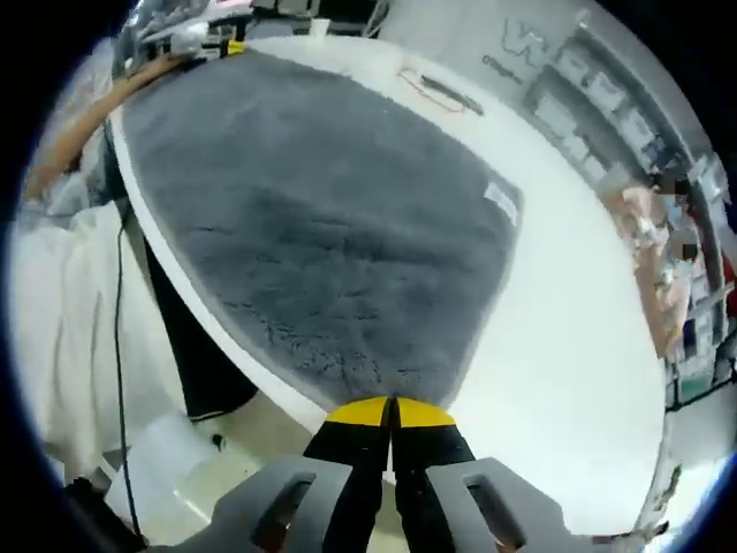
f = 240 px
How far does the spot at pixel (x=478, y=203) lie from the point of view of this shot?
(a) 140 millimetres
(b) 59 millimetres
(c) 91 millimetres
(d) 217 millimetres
d
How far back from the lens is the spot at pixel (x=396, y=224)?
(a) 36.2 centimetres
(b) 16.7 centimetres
b
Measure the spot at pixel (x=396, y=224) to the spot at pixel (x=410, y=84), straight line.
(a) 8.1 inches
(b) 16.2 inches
b
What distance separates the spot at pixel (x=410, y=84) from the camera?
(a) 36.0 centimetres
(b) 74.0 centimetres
a
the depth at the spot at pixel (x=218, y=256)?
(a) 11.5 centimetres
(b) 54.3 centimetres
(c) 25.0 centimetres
a
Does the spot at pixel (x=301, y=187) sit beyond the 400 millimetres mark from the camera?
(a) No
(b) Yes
a
